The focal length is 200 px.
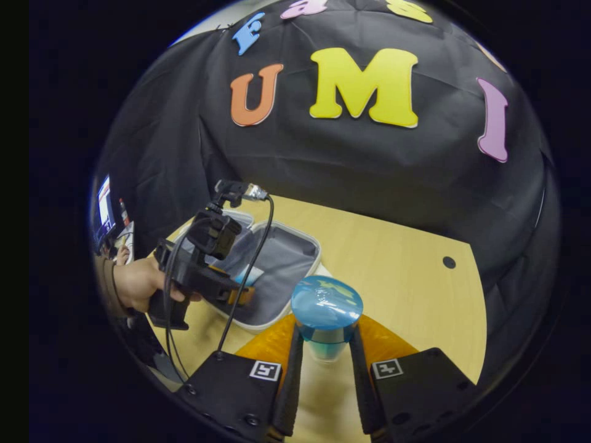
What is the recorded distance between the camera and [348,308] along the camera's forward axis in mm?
89

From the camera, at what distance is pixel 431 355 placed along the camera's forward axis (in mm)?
54

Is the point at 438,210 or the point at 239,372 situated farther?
the point at 438,210

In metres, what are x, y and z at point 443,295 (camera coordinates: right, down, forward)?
(0.359, 0.198, 0.365)

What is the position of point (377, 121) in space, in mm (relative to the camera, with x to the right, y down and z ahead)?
(242, -365, 527)

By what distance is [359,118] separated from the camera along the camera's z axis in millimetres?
552

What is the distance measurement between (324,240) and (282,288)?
24.0 centimetres

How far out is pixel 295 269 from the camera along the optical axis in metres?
0.464

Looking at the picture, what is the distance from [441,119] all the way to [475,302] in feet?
1.949

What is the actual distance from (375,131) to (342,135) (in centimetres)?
11.1

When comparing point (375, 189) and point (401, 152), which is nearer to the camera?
point (401, 152)

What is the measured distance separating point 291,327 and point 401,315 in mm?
358

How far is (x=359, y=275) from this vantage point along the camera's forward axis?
46.4 centimetres

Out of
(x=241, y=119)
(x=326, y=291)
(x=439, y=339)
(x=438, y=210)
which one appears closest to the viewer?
(x=326, y=291)

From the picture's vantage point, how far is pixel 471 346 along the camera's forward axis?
0.218 metres

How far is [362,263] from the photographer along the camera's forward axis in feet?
1.641

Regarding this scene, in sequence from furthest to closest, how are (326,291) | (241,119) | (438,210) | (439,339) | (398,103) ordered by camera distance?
(241,119)
(438,210)
(398,103)
(439,339)
(326,291)

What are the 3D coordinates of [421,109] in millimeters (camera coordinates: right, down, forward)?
(352, -396, 426)

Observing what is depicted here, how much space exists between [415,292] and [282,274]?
32.6 centimetres

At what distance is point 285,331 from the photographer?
0.107m

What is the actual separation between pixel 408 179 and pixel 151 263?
2.299 ft

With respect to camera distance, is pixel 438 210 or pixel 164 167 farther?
pixel 164 167

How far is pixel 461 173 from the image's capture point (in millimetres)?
463
